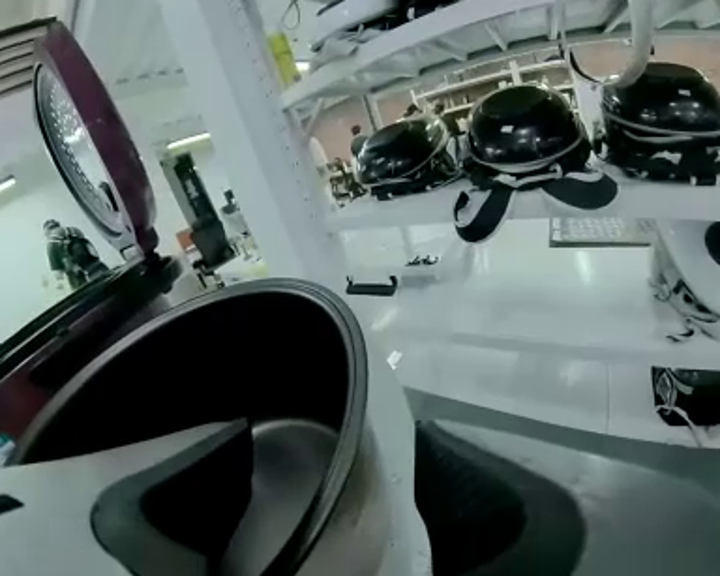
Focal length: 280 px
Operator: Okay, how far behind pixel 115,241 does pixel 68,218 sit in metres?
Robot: 2.198 metres
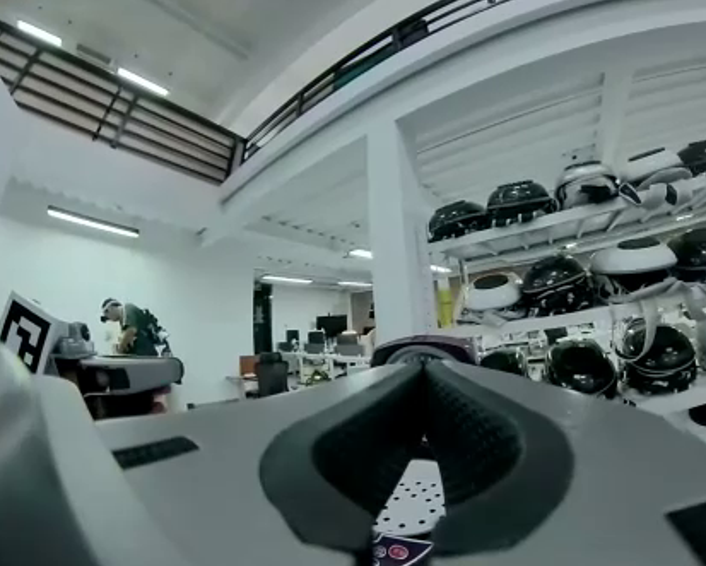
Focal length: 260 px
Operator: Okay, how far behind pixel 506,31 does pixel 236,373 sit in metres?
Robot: 3.437 metres
